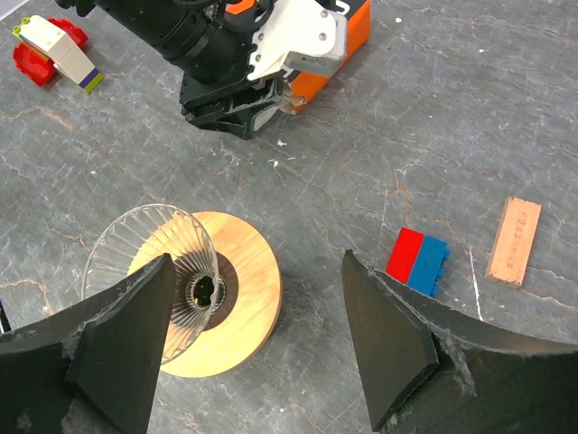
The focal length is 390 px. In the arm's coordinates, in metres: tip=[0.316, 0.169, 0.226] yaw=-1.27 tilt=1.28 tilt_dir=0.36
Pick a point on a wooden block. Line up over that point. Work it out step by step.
Wooden block: pixel (507, 266)
Spot straight below the gripper: (308, 328)
Gap right in the image ≈ 0.166 m
Gap up in the image ≈ 0.044 m
Image right, in the arm's axes = (cos(yaw), sin(yaw)) = (cos(-1.27), sin(-1.27)) = (0.296, -0.955)
Image up, in the arm's axes = (-sin(yaw), cos(yaw)) = (0.955, 0.296)
Move = gap right × image right + gap up × image up = 0.166 × (0.296, -0.955) + 0.044 × (0.955, 0.296) = (0.091, -0.146) m
Goal = tip + move = (0.316, 0.169) + (0.091, -0.146) = (0.407, 0.023) m
Distance to move = √(0.091² + (-0.146)²) = 0.172 m
Lined up before the move (within 0.02 m)? 0.172 ≥ 0.02, so no
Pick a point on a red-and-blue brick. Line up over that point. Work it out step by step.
Red-and-blue brick: pixel (419, 257)
Spot straight below the gripper: (308, 328)
Gap right in the image ≈ 0.096 m
Gap up in the image ≈ 0.051 m
Image right, in the arm's axes = (cos(yaw), sin(yaw)) = (cos(-1.27), sin(-1.27)) = (0.296, -0.955)
Image up, in the arm's axes = (-sin(yaw), cos(yaw)) = (0.955, 0.296)
Move = gap right × image right + gap up × image up = 0.096 × (0.296, -0.955) + 0.051 × (0.955, 0.296) = (0.077, -0.077) m
Goal = tip + move = (0.316, 0.169) + (0.077, -0.077) = (0.393, 0.092) m
Distance to move = √(0.077² + (-0.077)²) = 0.109 m
Lined up before the move (within 0.02 m)? 0.109 ≥ 0.02, so no
